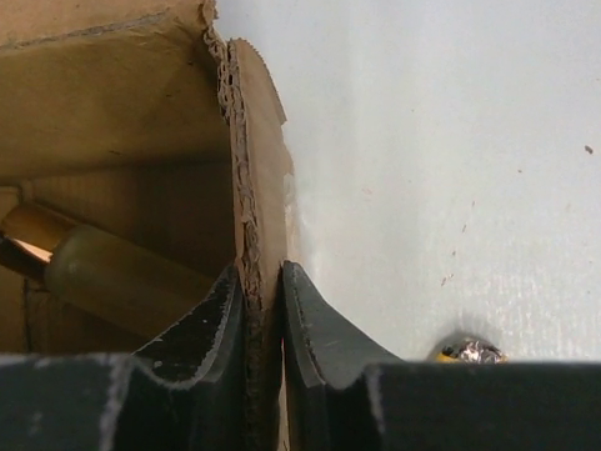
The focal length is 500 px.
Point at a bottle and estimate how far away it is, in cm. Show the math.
Pixel: (93, 269)
Endpoints: (81, 307), (113, 237)
Span in the image = √((113 - 81)² + (307 - 237)²) = 77 px
True span ≈ 3.8 cm
Distance from the camera = focal length × true span / span in the image = 500 × 3.8 / 77 = 24.7 cm
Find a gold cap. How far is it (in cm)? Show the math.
Pixel: (26, 240)
Endpoints: (15, 271), (47, 209)
Span in the image = √((47 - 15)² + (271 - 209)²) = 70 px
True span ≈ 3.7 cm
Distance from the camera = focal length × true span / span in the image = 500 × 3.7 / 70 = 26.4 cm
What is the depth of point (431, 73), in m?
0.279
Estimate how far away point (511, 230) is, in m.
0.264
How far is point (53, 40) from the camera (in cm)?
13.3
